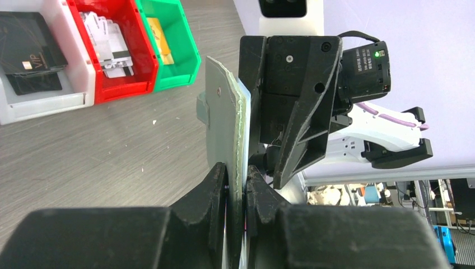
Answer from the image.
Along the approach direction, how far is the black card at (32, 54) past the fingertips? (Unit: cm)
23.3
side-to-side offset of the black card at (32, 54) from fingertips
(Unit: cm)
left 29.7
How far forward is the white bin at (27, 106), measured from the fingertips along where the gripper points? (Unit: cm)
15.7
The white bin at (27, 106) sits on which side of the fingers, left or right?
left
